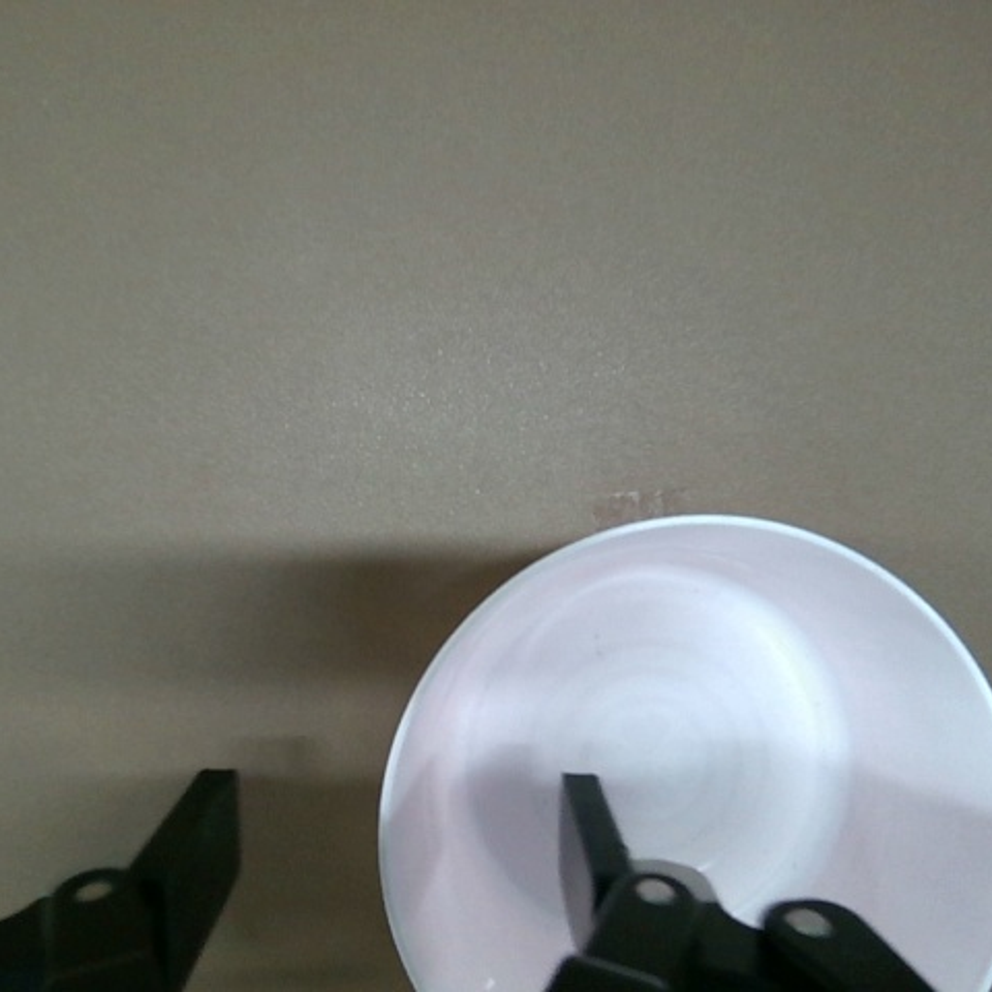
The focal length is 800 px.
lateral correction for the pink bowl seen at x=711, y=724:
right
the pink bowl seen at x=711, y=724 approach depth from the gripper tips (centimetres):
2.5
